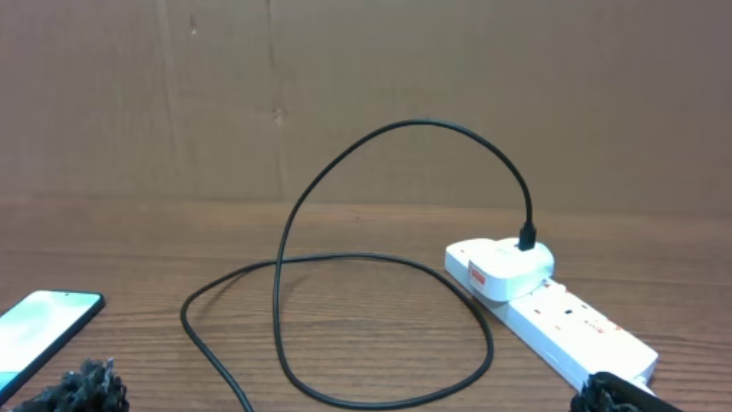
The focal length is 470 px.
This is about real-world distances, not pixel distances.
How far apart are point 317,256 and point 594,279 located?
0.935 ft

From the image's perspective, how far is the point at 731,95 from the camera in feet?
1.812

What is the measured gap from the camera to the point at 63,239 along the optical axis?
549mm

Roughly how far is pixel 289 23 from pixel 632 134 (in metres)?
0.441

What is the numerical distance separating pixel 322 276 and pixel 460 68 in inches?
11.86

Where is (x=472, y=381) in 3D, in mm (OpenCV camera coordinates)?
(78, 128, 337)

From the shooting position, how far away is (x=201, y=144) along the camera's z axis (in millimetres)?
634

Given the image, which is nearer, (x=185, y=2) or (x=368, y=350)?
(x=368, y=350)

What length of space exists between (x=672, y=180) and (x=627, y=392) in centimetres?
62.1

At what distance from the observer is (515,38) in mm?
552

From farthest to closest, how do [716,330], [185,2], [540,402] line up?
[185,2] → [716,330] → [540,402]

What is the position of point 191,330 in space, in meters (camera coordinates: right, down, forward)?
(-0.137, 0.098, 0.359)

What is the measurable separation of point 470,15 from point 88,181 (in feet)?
1.872

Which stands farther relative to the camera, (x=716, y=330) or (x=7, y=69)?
(x=7, y=69)

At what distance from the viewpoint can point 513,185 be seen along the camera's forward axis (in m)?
0.617

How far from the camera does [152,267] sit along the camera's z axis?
0.488 metres

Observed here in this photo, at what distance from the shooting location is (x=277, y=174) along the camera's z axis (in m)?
0.640

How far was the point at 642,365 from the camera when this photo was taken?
1.041 feet

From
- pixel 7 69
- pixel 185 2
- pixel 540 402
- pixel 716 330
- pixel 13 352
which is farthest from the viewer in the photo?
pixel 7 69

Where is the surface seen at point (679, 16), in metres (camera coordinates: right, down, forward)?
(0.349, -0.211, 0.527)

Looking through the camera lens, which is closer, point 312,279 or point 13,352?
point 13,352

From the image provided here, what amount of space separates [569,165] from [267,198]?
1.326 feet

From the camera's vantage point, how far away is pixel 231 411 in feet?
1.030
